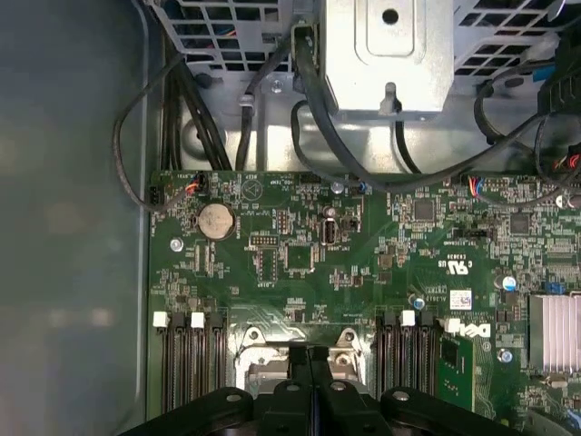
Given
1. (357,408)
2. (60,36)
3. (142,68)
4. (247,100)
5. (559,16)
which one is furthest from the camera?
(247,100)

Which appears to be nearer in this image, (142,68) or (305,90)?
(305,90)

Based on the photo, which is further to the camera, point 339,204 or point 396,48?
point 339,204

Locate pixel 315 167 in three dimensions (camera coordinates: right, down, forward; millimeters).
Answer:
(17, -33, 221)

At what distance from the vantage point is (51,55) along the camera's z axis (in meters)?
0.122

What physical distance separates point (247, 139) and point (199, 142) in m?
0.031

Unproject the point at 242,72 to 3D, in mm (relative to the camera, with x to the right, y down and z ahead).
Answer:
(-28, -92, 221)

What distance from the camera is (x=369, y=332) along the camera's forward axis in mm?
211

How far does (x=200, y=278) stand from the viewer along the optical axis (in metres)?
0.211

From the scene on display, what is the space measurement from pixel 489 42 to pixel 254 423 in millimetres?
204

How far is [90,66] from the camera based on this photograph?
0.489ft

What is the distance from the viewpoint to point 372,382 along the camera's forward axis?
0.209 m

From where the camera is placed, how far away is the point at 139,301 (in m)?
0.204

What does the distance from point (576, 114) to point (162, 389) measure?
0.259 metres

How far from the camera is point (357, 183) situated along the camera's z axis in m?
0.212

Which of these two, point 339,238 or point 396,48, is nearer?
point 396,48

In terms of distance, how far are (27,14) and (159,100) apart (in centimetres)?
11.3

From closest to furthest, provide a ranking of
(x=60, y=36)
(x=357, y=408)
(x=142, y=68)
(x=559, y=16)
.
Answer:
(x=357, y=408) → (x=60, y=36) → (x=559, y=16) → (x=142, y=68)

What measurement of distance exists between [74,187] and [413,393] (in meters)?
0.141

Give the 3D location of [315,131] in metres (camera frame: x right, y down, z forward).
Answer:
(0.017, -0.057, 0.228)

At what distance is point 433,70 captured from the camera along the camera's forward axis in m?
0.133

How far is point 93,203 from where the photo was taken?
15.4cm

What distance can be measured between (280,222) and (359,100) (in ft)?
0.317
